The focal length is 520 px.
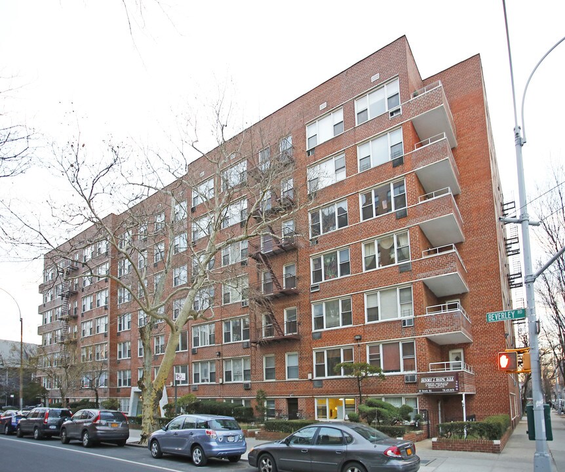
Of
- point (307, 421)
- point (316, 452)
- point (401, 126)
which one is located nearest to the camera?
point (316, 452)

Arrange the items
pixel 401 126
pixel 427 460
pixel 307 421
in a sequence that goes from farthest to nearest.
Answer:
pixel 401 126 > pixel 307 421 > pixel 427 460

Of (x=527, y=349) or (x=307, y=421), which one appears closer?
(x=527, y=349)

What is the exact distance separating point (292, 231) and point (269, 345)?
7350mm

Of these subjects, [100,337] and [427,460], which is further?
[100,337]

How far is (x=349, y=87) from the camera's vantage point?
29.5m

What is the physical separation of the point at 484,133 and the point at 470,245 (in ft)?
19.5

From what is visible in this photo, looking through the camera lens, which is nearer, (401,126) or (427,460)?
(427,460)

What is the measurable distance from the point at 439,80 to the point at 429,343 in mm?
12808

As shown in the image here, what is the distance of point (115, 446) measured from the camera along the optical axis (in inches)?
846

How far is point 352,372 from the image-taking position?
76.7ft

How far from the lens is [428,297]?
2508 centimetres

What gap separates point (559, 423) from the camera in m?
38.6

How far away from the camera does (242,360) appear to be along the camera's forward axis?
108 feet

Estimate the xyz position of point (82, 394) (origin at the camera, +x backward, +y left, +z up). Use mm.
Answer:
(-51312, 19782, -15638)

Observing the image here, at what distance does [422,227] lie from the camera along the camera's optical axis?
81.8ft

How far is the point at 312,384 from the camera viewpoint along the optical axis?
1090 inches

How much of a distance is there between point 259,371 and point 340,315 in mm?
7074

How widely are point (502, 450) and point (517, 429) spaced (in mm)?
12768

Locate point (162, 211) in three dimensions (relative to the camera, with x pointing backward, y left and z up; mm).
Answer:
(-26234, 6042, 1241)

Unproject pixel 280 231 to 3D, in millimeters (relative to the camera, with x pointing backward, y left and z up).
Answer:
(-30938, 98, 254)

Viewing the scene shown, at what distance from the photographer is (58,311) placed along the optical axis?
191 feet

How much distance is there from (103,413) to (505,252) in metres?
27.4
